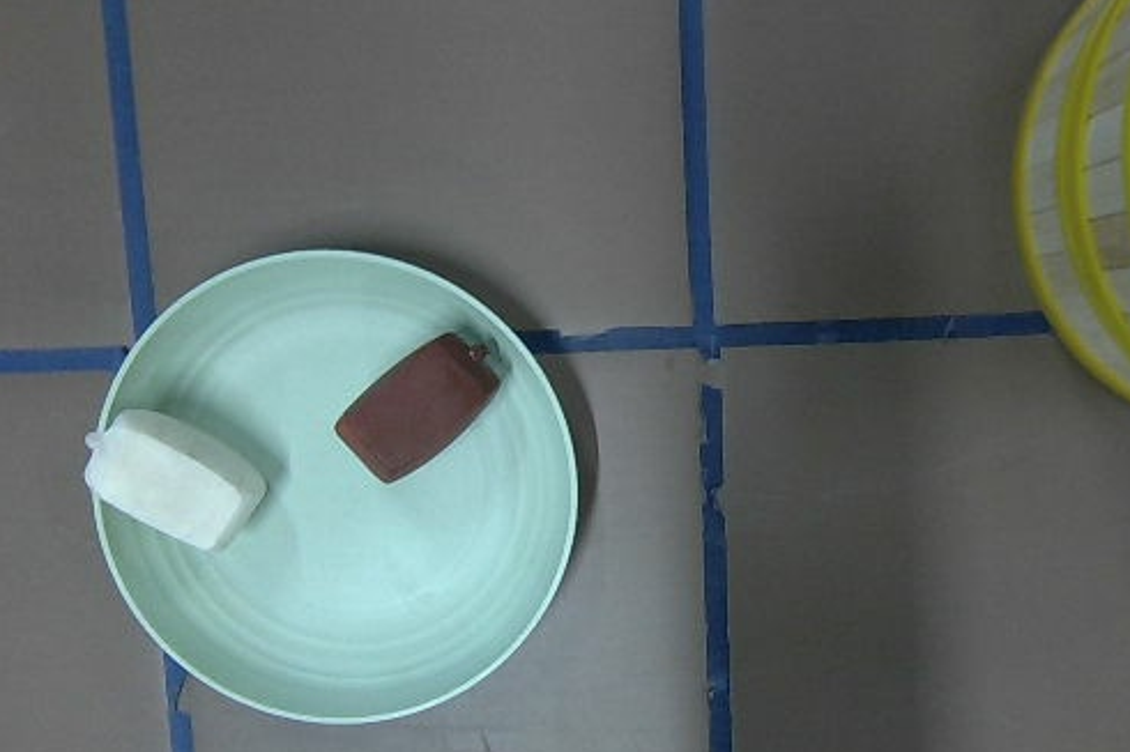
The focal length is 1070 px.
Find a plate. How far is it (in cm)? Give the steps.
Pixel: (466, 596)
Edges: (114, 377), (552, 596)
Size in pixels = √((552 − 114)² + (596 − 377)²) = 490 px
Actual size ≈ 19.9 cm
Depth = focal length × actual size ÷ size in pixels = 1070 × 19.9 ÷ 490 = 43.5 cm
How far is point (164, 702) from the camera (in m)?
0.478
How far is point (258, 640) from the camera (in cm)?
46.6
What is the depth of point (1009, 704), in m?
0.485
